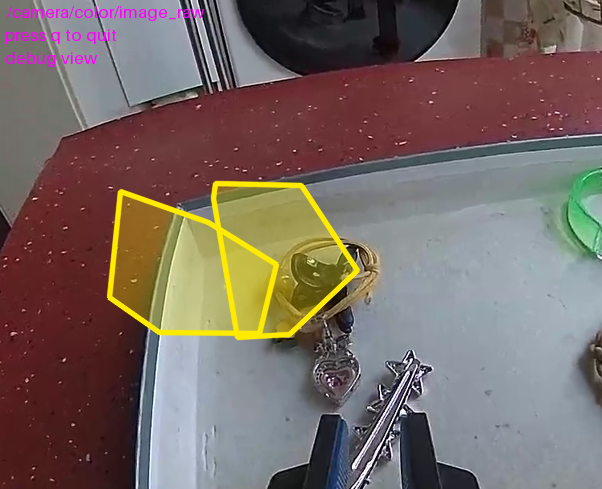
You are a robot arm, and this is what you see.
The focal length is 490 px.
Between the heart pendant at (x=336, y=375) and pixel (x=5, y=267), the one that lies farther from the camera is pixel (x=5, y=267).
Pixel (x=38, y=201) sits 351 millimetres from the camera.
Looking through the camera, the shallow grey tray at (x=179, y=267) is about 217 millimetres away.
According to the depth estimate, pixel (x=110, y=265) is 274 millimetres from the camera.
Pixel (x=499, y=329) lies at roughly 184 millimetres from the camera.
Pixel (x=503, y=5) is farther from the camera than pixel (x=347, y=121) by 739 millimetres.
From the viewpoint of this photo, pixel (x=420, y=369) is 175 millimetres away.
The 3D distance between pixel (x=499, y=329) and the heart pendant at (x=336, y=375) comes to 68 millimetres.
